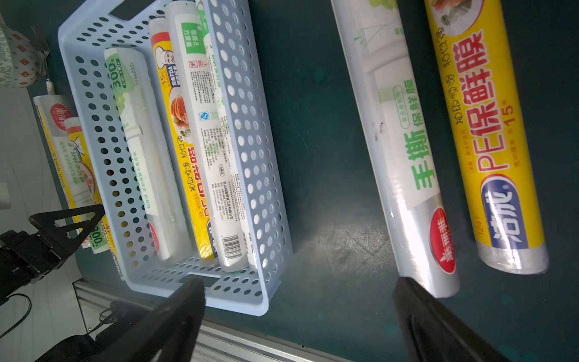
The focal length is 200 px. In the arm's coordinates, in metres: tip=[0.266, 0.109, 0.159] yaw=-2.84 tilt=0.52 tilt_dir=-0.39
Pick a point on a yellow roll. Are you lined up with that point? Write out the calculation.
Yellow roll: pixel (489, 141)
Where the gripper would land: (354, 206)
Error right in the image ≈ 0.097 m
Error up in the image ≈ 0.067 m
Image right, in the arm's axes = (cos(yaw), sin(yaw)) = (cos(-2.84), sin(-2.84)) = (-0.955, -0.297)
Image up, in the arm's axes = (-sin(yaw), cos(yaw)) = (0.297, -0.955)
Move = error right × image right + error up × image up = 0.097 × (-0.955, -0.297) + 0.067 × (0.297, -0.955) = (-0.073, -0.093) m
New position = tip + move = (0.266, 0.109) + (-0.073, -0.093) = (0.193, 0.016) m
Length of the move = √((-0.073)² + (-0.093)²) = 0.118 m
Lined up (within 0.02 m)? 0.118 ≥ 0.02, so no
